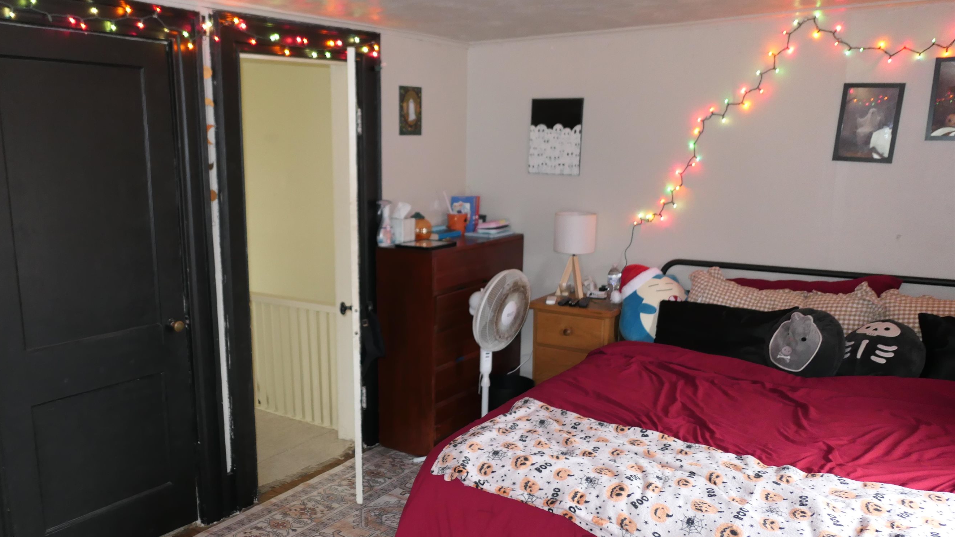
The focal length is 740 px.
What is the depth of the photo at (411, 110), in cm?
404.8
